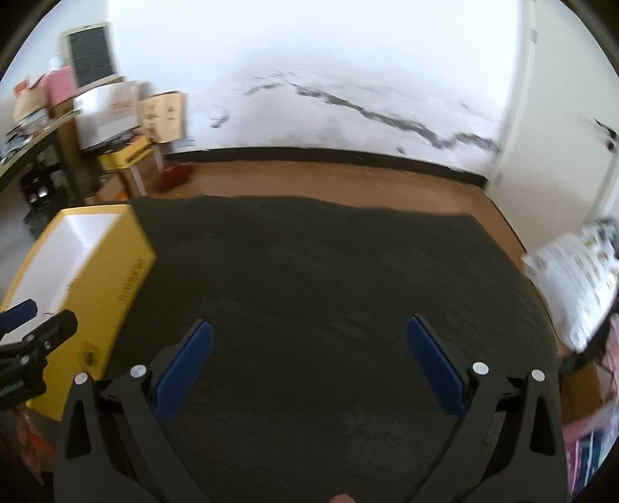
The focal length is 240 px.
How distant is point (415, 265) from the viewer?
1.113 ft

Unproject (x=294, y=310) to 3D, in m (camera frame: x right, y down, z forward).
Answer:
(-0.020, 0.069, 0.285)

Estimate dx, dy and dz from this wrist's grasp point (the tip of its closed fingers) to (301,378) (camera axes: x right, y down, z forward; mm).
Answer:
(-11, 95, 99)

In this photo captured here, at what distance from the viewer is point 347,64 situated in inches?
40.53

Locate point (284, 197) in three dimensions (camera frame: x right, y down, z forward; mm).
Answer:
(-50, -109, 449)

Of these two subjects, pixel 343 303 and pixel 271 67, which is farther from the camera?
pixel 271 67

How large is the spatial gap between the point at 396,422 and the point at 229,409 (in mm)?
176

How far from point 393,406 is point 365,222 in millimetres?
296

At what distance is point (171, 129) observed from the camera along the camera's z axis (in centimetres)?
120.0

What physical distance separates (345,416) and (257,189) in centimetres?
125.4

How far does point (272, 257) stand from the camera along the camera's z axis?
1.122 feet

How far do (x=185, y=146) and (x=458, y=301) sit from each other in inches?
71.60

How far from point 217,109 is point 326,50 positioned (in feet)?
2.559

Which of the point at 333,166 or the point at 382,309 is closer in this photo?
the point at 382,309

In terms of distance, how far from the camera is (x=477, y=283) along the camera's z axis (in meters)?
0.317

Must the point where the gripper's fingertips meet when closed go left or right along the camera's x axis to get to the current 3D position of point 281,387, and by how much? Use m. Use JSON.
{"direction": "left", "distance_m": 0.032}

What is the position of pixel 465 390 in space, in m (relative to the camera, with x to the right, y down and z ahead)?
(0.052, 0.046, 0.057)

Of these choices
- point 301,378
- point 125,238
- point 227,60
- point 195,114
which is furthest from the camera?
point 195,114

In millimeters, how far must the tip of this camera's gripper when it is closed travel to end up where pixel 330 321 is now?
155

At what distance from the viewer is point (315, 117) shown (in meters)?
1.299

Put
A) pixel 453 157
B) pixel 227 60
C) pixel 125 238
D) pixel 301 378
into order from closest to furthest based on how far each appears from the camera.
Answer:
pixel 301 378
pixel 125 238
pixel 227 60
pixel 453 157

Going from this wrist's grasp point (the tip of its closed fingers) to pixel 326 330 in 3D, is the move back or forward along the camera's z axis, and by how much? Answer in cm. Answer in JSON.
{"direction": "forward", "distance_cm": 13.9}

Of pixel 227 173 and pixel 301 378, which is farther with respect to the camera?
pixel 227 173

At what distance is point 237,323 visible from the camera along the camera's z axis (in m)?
0.269

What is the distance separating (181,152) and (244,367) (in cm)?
175.0

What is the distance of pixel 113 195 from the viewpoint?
929mm

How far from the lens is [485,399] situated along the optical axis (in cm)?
4.8
